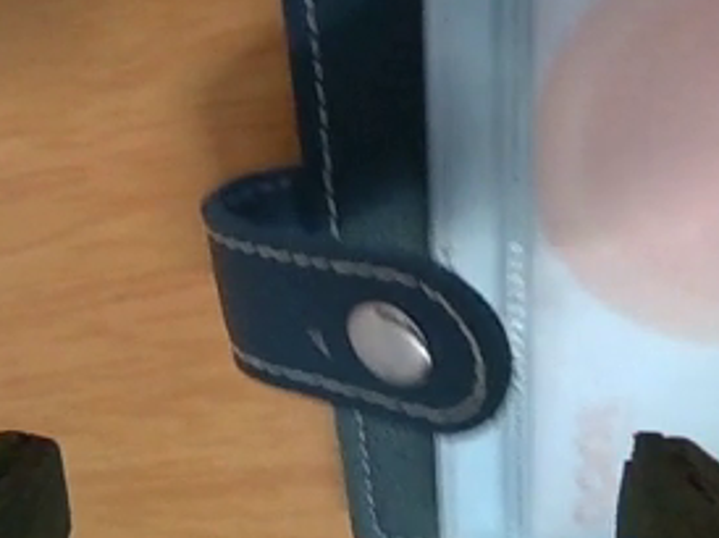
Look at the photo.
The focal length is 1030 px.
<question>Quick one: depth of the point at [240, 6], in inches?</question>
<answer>4.8 in</answer>
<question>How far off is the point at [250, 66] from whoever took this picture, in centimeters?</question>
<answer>12.6 cm</answer>
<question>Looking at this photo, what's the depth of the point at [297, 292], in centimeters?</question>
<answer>11.1 cm</answer>
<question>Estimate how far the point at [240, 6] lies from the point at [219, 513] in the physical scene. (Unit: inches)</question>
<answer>3.2 in</answer>
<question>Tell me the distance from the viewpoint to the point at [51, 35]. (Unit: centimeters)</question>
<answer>12.5 cm</answer>
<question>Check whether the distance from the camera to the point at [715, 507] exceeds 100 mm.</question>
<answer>no</answer>
